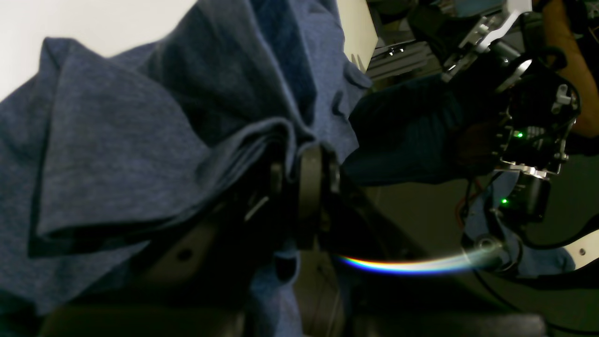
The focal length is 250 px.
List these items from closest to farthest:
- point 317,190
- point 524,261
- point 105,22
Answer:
point 317,190 → point 105,22 → point 524,261

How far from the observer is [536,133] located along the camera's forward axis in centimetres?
31.9

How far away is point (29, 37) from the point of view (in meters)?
0.113

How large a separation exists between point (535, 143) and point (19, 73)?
46.7 centimetres

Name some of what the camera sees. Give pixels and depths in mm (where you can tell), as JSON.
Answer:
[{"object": "smooth white desk", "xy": [70, 23], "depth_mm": 127}, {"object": "dark navy-blue heathered cloth t-shirt", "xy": [117, 154]}]

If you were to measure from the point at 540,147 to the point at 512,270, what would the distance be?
0.513 ft

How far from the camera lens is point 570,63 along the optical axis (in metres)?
0.316

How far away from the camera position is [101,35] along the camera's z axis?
0.449ft

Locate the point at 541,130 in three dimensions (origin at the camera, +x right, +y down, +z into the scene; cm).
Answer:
(29.9, -5.2, 31.8)

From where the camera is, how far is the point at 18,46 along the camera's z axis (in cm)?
11.0

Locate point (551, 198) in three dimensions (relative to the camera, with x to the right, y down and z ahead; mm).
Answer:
(299, 33, 303)

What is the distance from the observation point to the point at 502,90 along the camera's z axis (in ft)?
1.143

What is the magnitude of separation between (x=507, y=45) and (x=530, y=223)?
0.774 ft

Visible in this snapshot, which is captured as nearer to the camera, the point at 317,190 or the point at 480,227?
the point at 317,190

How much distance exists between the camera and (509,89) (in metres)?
0.343

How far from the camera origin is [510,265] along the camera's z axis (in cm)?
29.6

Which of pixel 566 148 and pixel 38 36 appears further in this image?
pixel 566 148
